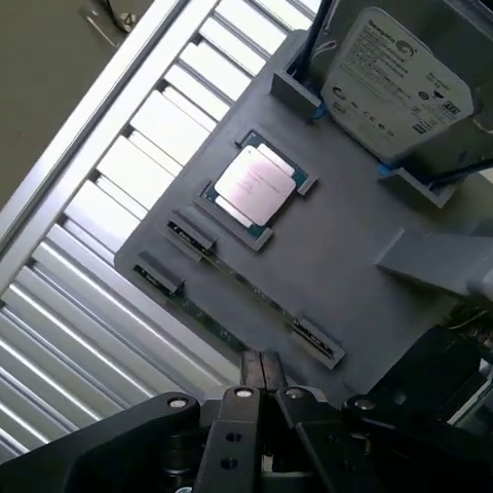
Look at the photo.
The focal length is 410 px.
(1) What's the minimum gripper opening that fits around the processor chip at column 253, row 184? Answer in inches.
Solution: 1.7 inches
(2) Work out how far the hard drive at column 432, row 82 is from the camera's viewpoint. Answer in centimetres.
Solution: 16.2 centimetres
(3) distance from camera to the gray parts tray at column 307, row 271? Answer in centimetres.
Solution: 27.9 centimetres
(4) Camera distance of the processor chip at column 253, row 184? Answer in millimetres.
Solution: 263 millimetres
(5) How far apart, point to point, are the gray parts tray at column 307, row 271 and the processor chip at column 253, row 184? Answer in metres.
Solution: 0.071 metres
